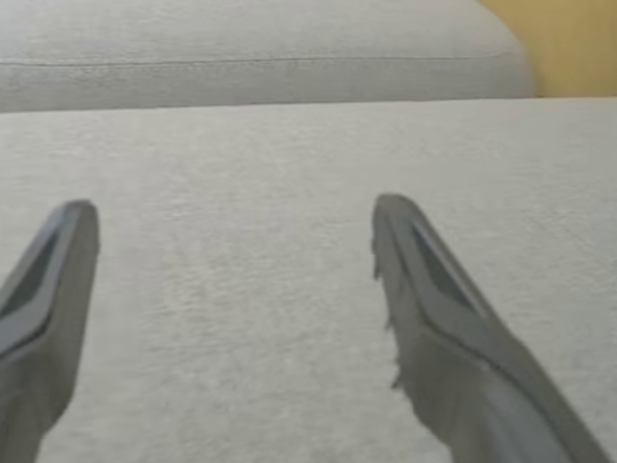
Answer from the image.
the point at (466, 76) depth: 62.3 cm
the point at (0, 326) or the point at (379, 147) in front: the point at (0, 326)
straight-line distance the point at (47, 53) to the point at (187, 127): 20.0 cm
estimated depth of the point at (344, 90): 57.7 cm
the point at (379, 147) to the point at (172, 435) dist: 20.5 cm
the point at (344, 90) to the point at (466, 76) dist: 12.0 cm
